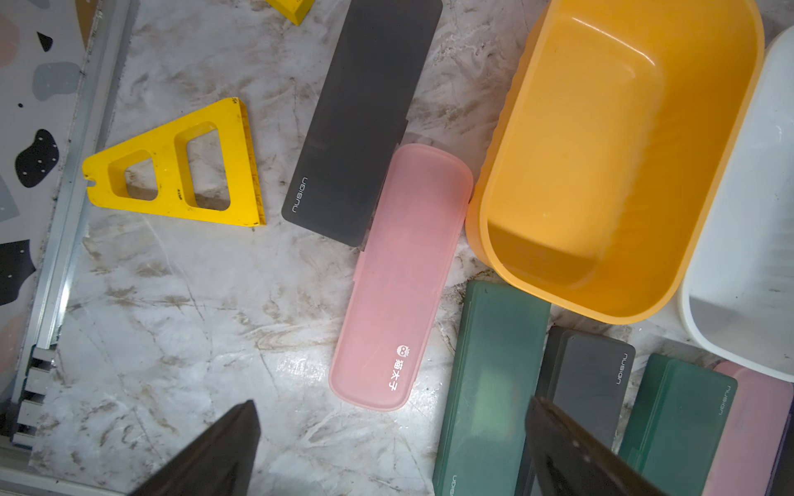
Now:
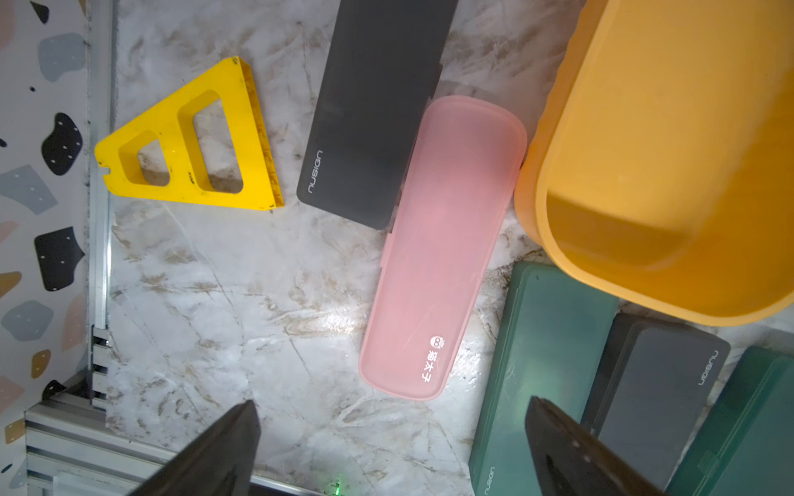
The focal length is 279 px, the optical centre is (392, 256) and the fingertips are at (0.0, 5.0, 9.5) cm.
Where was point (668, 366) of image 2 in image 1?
[592, 368]
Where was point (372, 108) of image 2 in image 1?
[351, 147]
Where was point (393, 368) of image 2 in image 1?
[361, 378]
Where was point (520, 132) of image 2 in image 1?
[468, 175]
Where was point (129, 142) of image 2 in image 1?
[120, 159]
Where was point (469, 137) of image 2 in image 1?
[428, 177]
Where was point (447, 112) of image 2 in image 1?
[411, 155]
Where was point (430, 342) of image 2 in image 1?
[396, 350]
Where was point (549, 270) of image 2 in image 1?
[496, 286]
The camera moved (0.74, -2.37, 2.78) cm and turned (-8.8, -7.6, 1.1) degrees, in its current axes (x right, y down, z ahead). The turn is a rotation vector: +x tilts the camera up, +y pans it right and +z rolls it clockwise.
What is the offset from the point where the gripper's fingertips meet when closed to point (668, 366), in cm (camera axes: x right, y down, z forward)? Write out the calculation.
In image 1: (592, 368)
Lens distortion: small
Corrected for the turn = (592, 368) rotated by (8.8, 7.6, -1.1) degrees = (644, 326)
Parallax in y = 326 - 366 = -40 px
Pixels from centre = 326 - 256 = 70 px
Depth = (focal length × move down - pixels from centre × move ahead) / parallax = (279 × (-2.37) - 70 × 2.78) / (-40) = (-661.23 - 194.6) / (-40) = -855.83 / (-40) = 21.4 cm
Right of the camera ≈ 21.2 cm
Down from the camera ≈ 7.9 cm
Offset = (right, down, depth) - fingertips = (21.2, 7.9, 21.4) - (0.0, 5.0, 9.5) = (21.2, 2.9, 11.9) cm
Between the fingers? no
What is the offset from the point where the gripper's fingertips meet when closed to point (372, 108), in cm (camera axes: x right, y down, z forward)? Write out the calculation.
In image 1: (351, 147)
Lens distortion: small
Corrected for the turn = (351, 147) rotated by (8.8, 7.6, -1.1) degrees = (384, 96)
Parallax in x = 384 - 372 = 12 px
Pixels from centre = 384 - 392 = -8 px
Depth = (focal length × move right - pixels from centre × move ahead) / parallax = (279 × 0.74 - (-8) × 2.78) / 12 = (206.46 - (-22.24)) / 12 = 228.7 / 12 = 19.1 cm
Right of the camera ≈ -1.4 cm
Down from the camera ≈ -9.6 cm
Offset = (right, down, depth) - fingertips = (-1.4, -9.6, 19.1) - (0.0, 5.0, 9.5) = (-1.4, -14.6, 9.6) cm
Between the fingers? no
